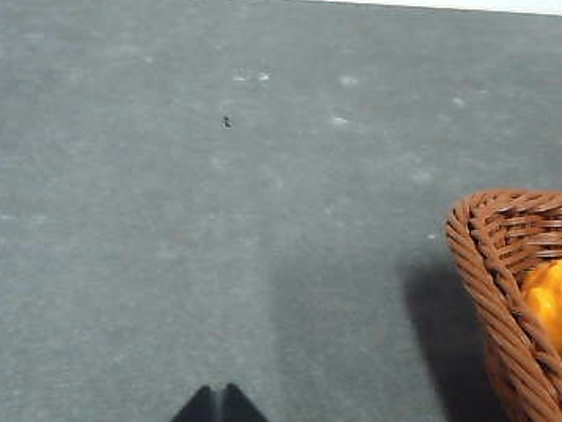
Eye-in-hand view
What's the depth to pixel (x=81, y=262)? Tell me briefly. The photo places pixel (x=81, y=262) at a depth of 340 mm.
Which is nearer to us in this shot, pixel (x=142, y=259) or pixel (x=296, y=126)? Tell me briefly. Depth-wise, of pixel (x=142, y=259) and pixel (x=296, y=126), the nearer is pixel (x=142, y=259).
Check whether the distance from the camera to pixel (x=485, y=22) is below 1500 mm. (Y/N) Y
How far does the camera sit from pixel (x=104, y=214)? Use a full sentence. As far as I can tell, pixel (x=104, y=214) is 376 mm from the camera.
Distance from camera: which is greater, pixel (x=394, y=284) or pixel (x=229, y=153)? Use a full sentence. From the camera's viewpoint, the farther of pixel (x=394, y=284) and pixel (x=229, y=153) is pixel (x=229, y=153).
